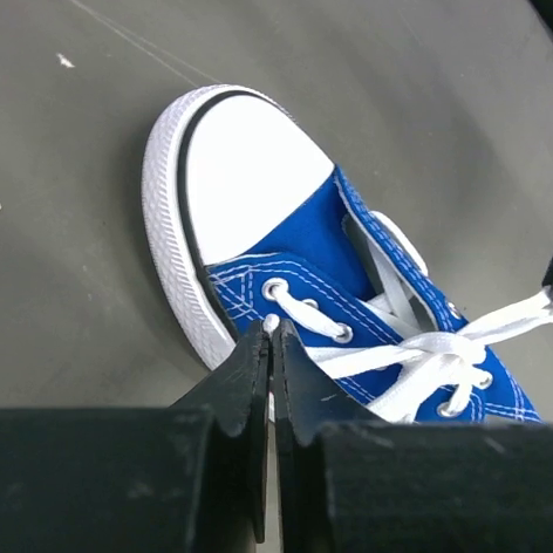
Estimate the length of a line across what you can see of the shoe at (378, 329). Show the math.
Actual size ≈ 17.0 cm
Opposite edges: (144, 167), (506, 417)
Size in the image = sqrt((506 - 144)^2 + (417 - 167)^2) = 440 px
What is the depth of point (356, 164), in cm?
24.2
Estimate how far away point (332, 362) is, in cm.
15.5
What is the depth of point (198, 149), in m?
0.153
